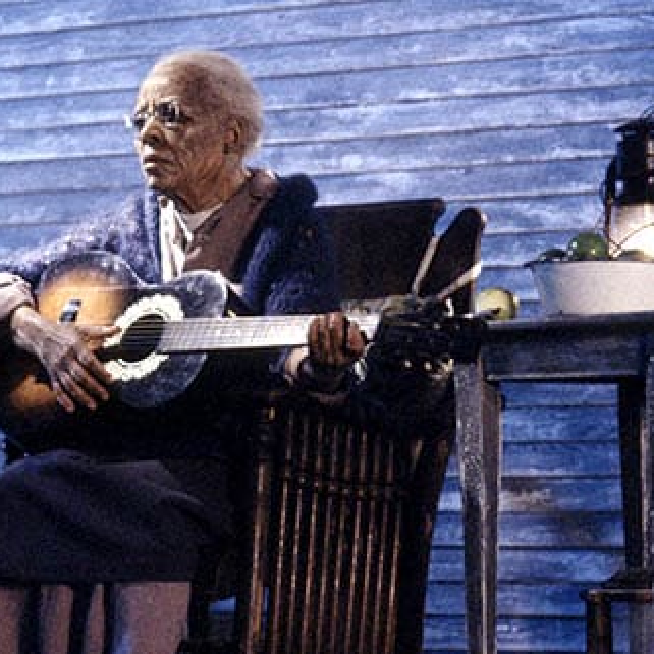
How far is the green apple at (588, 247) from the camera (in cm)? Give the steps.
Edges: (567, 246), (608, 246)
Actual size ≈ 7.6 cm
Apparent size = 608 − 567 = 41 px
Focal length ≈ 3670 px
Depth = focal length × actual size / apparent size = 3670 × 7.6 / 41 = 680.3 cm
